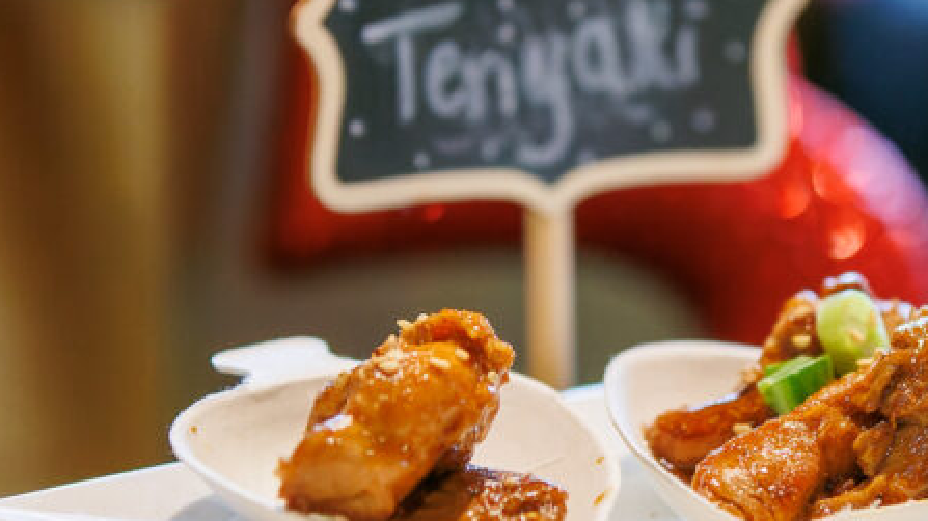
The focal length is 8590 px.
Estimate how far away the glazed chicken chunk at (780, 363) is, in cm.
143.2
